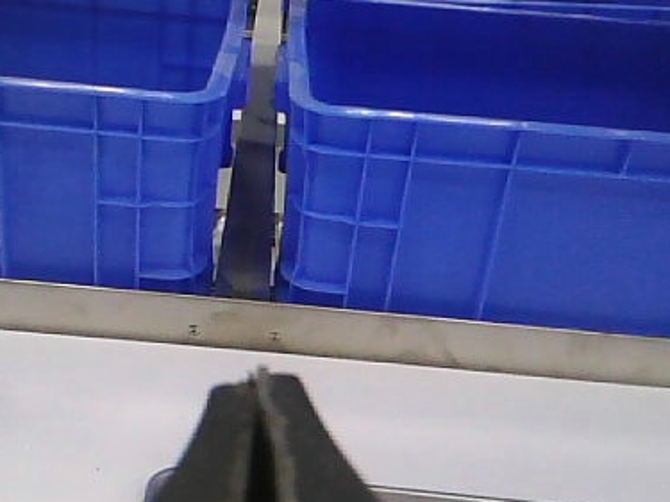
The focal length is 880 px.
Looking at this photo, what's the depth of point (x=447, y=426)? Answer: 550mm.
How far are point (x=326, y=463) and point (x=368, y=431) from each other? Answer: 452mm.
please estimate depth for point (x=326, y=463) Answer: 91mm.
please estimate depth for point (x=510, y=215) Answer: 583mm.
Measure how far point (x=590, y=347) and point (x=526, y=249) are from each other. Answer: 84mm.
